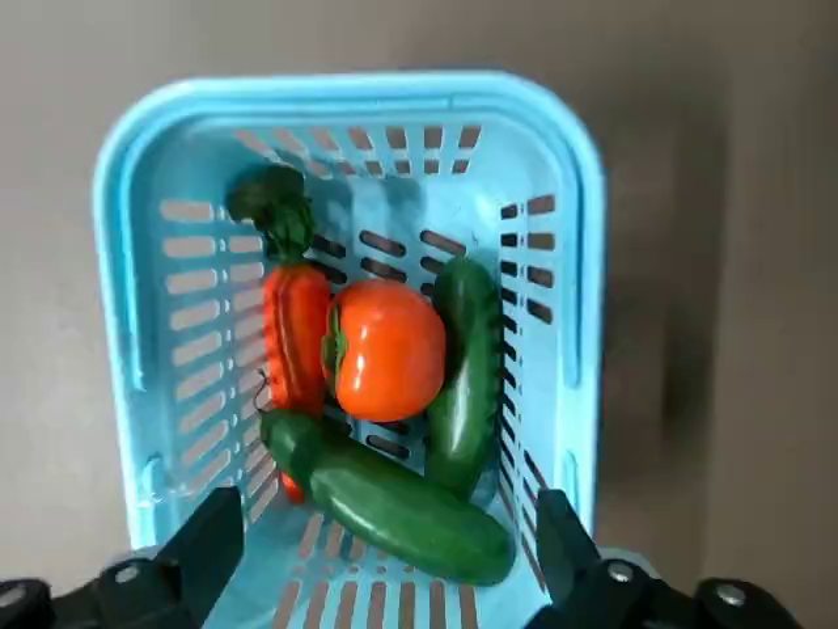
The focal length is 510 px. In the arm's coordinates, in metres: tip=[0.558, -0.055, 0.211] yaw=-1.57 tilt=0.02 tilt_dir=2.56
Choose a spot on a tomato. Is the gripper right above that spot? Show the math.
Tomato: at (385, 351)
Where the gripper would land: (408, 386)
Gap right in the picture ≈ -0.012 m
Gap up in the picture ≈ 0.020 m
Picture right, in the arm's axes = (cos(yaw), sin(yaw)) = (cos(-1.57), sin(-1.57)) = (0.001, -1.000)
Picture up, in the arm's axes = (-sin(yaw), cos(yaw)) = (1.000, 0.001)
Move = gap right · picture right + gap up · picture up = -0.012 · (0.001, -1.000) + 0.020 · (1.000, 0.001) = (0.020, 0.012) m
Target = tip + move = (0.558, -0.055) + (0.020, 0.012) = (0.578, -0.043) m
Distance to move = √(0.020² + 0.012²) = 0.023 m
Lined up (within 0.02 m)? 0.023 ≥ 0.02, so no
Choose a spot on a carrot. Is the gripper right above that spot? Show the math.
Carrot: at (295, 341)
Where the gripper would land: (408, 386)
Gap right in the picture ≈ -0.072 m
Gap up in the picture ≈ 0.018 m
Picture right, in the arm's axes = (cos(yaw), sin(yaw)) = (cos(-1.57), sin(-1.57)) = (0.001, -1.000)
Picture up, in the arm's axes = (-sin(yaw), cos(yaw)) = (1.000, 0.001)
Move = gap right · picture right + gap up · picture up = -0.072 · (0.001, -1.000) + 0.018 · (1.000, 0.001) = (0.018, 0.072) m
Target = tip + move = (0.558, -0.055) + (0.018, 0.072) = (0.576, 0.017) m
Distance to move = √(0.018² + 0.072²) = 0.074 m
Lined up (within 0.02 m)? 0.074 ≥ 0.02, so no
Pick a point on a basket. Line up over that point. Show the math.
Basket: at (576, 264)
Where the gripper would land: (408, 386)
Gap right in the picture ≈ 0.068 m
Gap up in the picture ≈ 0.069 m
Picture right, in the arm's axes = (cos(yaw), sin(yaw)) = (cos(-1.57), sin(-1.57)) = (0.001, -1.000)
Picture up, in the arm's axes = (-sin(yaw), cos(yaw)) = (1.000, 0.001)
Move = gap right · picture right + gap up · picture up = 0.068 · (0.001, -1.000) + 0.069 · (1.000, 0.001) = (0.069, -0.068) m
Target = tip + move = (0.558, -0.055) + (0.069, -0.068) = (0.627, -0.123) m
Distance to move = √(0.069² + (-0.068)²) = 0.097 m
Lined up before moving (within 0.02 m)? 0.097 ≥ 0.02, so no
